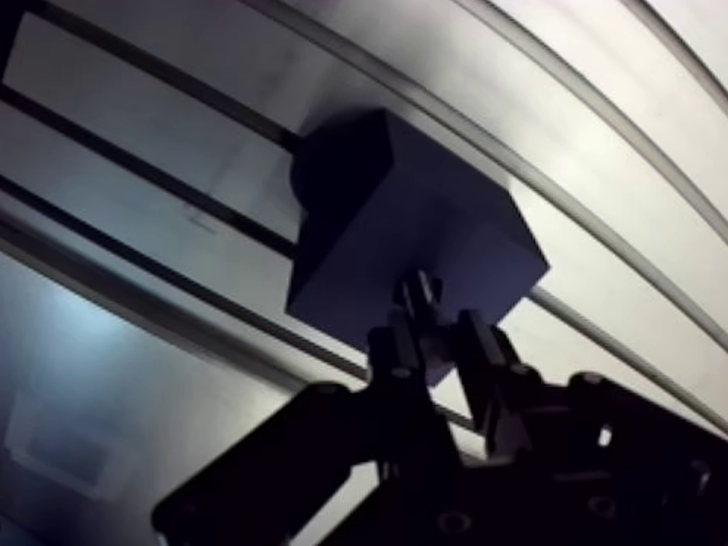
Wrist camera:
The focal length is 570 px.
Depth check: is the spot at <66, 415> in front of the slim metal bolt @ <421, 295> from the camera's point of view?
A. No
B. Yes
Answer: A
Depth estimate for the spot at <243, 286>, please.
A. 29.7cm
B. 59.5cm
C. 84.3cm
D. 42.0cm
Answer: A
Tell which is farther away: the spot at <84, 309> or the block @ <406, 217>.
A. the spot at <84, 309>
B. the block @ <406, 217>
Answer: A
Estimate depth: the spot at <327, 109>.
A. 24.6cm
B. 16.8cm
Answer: A
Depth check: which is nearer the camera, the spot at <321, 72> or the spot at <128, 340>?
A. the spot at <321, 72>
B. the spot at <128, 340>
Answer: A
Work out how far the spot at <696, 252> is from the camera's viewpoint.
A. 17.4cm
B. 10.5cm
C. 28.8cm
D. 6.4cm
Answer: C
